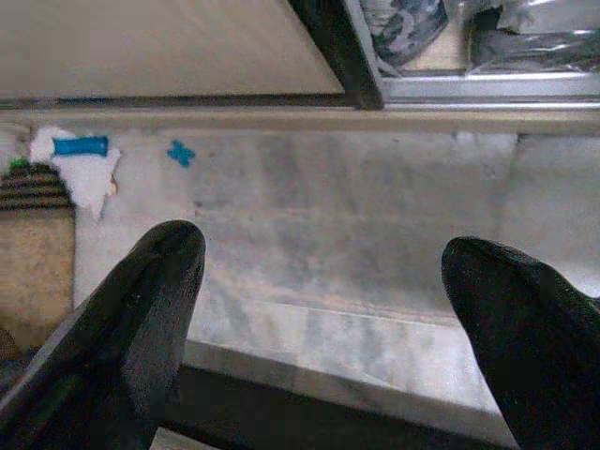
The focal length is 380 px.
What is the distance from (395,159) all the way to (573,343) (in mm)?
559

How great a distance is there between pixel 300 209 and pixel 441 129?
25.0 centimetres

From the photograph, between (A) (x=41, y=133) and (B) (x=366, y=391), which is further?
(A) (x=41, y=133)

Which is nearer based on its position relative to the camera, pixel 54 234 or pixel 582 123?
pixel 582 123

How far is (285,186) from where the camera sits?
0.645 metres

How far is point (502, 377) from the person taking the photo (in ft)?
0.253

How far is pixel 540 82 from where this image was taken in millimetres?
457

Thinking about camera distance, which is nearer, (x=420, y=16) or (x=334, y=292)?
(x=420, y=16)

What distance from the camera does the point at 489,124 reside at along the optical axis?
534 mm

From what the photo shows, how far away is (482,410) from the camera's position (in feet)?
1.815

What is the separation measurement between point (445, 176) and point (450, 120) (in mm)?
82

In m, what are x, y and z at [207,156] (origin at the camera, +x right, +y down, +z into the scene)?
(-0.171, -0.127, 0.696)

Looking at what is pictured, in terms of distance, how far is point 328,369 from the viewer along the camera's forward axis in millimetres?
647

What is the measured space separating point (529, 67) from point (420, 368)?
0.440 metres

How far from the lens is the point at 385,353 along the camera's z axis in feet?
2.002

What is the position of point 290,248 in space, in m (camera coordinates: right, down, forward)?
(-0.020, 0.039, 0.655)

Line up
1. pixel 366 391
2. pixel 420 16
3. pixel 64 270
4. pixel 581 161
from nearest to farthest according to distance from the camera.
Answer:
1. pixel 420 16
2. pixel 581 161
3. pixel 366 391
4. pixel 64 270

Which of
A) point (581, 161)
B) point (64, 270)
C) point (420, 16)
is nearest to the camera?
point (420, 16)

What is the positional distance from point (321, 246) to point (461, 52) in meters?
0.341

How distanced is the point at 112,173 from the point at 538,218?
0.747 metres

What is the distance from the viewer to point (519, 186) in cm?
54.2

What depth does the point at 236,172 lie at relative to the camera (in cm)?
67.7

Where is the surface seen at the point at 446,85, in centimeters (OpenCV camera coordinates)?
(18.6, -18.1, 49.1)
